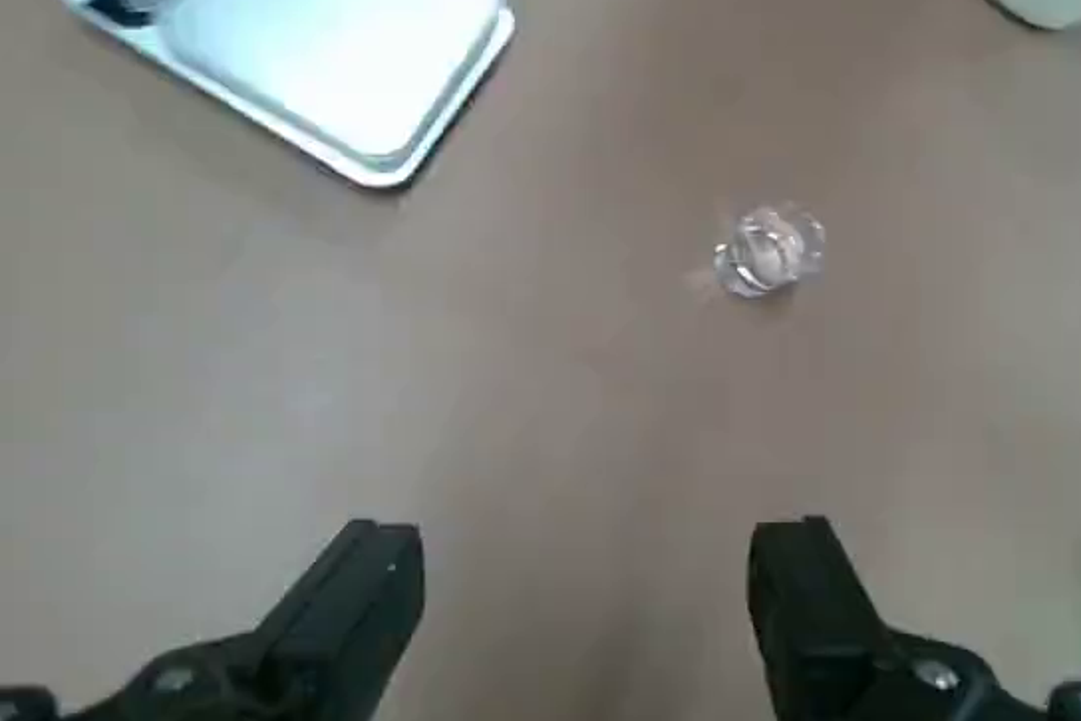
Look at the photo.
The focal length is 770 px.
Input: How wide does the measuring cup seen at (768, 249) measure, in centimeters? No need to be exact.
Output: around 6 cm
